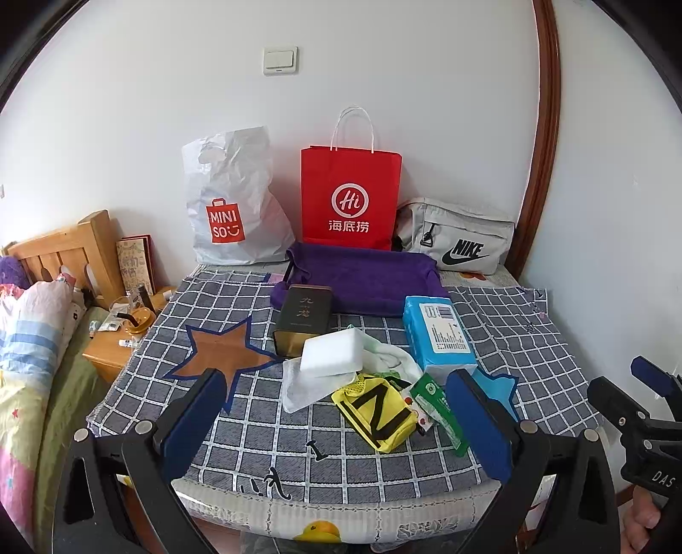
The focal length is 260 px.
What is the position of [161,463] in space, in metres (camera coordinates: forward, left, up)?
(0.052, 0.051, -0.048)

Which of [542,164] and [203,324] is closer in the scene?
[203,324]

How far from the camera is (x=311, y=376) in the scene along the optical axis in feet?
1.106

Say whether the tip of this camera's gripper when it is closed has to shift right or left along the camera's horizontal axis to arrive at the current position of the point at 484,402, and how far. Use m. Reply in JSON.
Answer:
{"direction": "right", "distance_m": 0.054}

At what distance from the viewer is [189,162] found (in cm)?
46.7

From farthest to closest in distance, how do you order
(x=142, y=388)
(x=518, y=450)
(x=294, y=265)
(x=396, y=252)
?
(x=396, y=252)
(x=294, y=265)
(x=142, y=388)
(x=518, y=450)

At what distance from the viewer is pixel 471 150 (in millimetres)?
609

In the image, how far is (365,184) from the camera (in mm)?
560

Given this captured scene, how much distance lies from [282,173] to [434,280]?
18.98 inches

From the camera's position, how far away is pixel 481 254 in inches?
24.81

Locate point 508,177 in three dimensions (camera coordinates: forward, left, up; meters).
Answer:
(0.645, -0.552, 0.383)

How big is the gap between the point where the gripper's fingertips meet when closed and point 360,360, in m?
0.199

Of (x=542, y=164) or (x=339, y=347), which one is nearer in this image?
(x=339, y=347)

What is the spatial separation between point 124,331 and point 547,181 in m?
1.418

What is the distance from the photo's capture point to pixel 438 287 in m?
0.545

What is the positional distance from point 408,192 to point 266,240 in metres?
0.419

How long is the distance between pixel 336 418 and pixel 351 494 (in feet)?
0.364

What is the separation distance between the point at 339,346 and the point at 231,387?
0.175 metres

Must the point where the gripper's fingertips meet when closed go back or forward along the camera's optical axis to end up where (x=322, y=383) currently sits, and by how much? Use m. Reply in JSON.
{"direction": "forward", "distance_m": 0.197}

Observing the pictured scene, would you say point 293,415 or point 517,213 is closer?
point 293,415

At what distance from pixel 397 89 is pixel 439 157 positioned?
0.744ft

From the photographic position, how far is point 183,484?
21.7 centimetres

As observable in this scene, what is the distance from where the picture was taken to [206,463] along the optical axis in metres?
0.247

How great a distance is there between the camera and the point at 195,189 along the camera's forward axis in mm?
489

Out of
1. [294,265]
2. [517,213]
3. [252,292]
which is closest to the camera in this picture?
[252,292]

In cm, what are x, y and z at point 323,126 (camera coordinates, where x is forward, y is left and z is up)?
(57.8, 3.6, 44.1)

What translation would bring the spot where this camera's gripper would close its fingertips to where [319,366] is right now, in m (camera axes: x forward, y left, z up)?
(0.196, 0.022, -0.055)
